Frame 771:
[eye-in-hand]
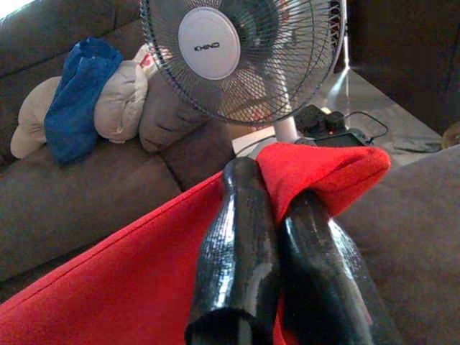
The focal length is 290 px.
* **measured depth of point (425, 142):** 95.5 centimeters.
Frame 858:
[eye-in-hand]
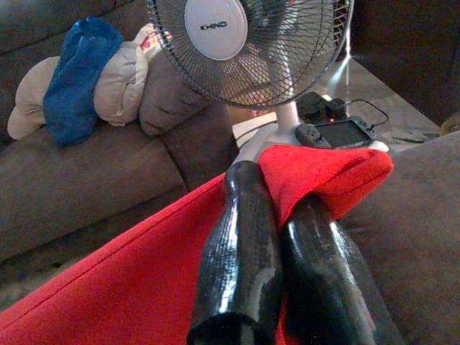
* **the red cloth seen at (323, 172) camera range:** 6.6 centimeters.
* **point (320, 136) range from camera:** 62.4 centimeters.
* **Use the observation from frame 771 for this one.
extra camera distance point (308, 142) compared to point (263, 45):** 20.2 centimeters.
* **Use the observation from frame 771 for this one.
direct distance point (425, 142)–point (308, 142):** 56.3 centimeters.
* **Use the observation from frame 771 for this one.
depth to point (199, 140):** 81.0 centimeters.
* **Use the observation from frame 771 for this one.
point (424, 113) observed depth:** 103.5 centimeters.
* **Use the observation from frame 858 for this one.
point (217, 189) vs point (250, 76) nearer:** Point (217, 189).
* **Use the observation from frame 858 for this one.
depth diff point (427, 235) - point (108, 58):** -51.9 centimeters.
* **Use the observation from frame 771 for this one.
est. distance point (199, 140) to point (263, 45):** 40.4 centimeters.
